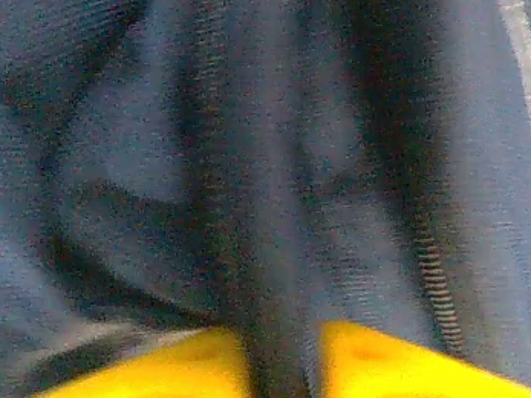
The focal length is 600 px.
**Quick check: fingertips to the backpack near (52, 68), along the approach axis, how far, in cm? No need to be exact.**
2

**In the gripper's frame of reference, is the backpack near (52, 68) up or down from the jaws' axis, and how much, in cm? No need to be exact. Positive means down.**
-4

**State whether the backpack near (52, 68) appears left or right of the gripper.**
left

